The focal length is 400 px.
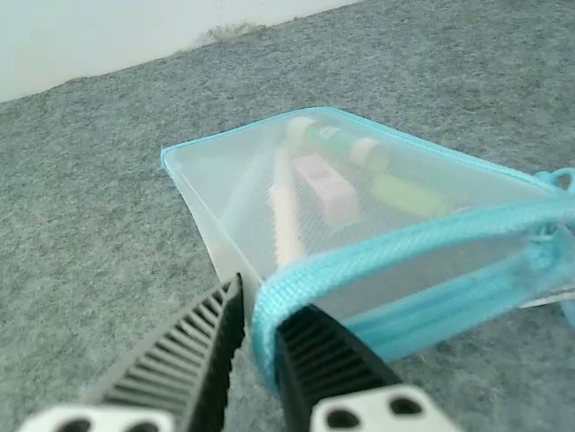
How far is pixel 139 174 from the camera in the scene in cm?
29.8

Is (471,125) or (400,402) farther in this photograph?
(471,125)

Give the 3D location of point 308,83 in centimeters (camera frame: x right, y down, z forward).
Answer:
(1.9, -11.4, 34.6)

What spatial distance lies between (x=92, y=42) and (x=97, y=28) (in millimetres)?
15

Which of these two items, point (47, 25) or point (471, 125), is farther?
point (47, 25)

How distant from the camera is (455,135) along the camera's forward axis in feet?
0.91

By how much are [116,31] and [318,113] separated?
232mm

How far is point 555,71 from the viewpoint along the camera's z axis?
12.02 inches

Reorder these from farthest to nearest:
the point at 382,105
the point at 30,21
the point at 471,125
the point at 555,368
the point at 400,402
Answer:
1. the point at 30,21
2. the point at 382,105
3. the point at 471,125
4. the point at 555,368
5. the point at 400,402

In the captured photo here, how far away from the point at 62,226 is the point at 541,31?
16.05 inches

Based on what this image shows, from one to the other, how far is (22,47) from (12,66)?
22 millimetres

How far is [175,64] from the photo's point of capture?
401 millimetres

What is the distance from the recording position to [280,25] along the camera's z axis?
425 mm

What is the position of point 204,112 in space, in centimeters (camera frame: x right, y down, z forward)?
(-6.8, -8.7, 33.9)

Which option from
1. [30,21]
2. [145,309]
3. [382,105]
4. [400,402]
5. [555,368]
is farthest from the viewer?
[30,21]

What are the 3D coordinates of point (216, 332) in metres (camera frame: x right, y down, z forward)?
(-0.017, 0.029, 0.100)

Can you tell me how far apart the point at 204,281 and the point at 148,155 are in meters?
0.13

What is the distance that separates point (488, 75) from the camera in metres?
0.32

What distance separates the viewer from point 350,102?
0.32m

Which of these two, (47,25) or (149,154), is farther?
(47,25)

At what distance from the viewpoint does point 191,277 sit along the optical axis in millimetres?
230

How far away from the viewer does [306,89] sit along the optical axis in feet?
1.11

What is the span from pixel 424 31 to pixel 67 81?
0.35 metres
